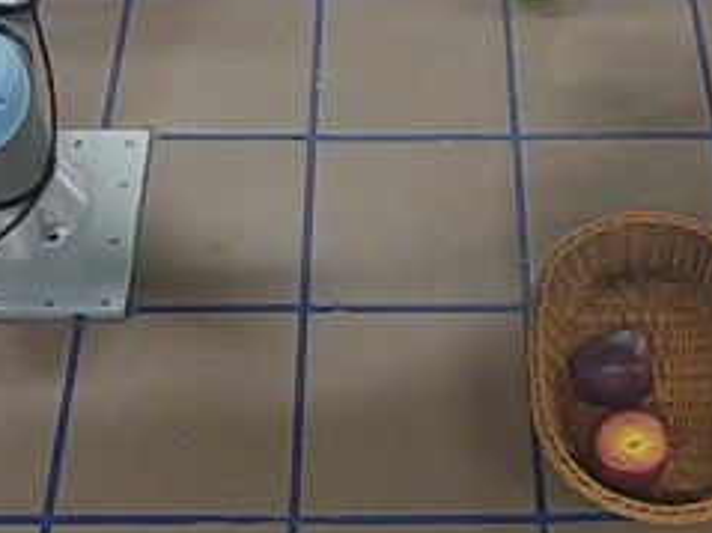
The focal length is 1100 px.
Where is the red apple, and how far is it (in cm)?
(633, 448), 100.9 cm
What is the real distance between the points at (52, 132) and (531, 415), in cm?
55.3
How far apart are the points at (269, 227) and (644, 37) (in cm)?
54.0
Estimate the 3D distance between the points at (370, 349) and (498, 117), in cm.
35.2
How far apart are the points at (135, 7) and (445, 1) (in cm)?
39.6
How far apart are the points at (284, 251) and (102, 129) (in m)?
0.28
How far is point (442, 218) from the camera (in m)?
1.24
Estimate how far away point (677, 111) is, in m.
1.31
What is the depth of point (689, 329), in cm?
114.1
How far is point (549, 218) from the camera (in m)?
1.24
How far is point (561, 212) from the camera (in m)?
1.24
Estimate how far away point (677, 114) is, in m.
1.31
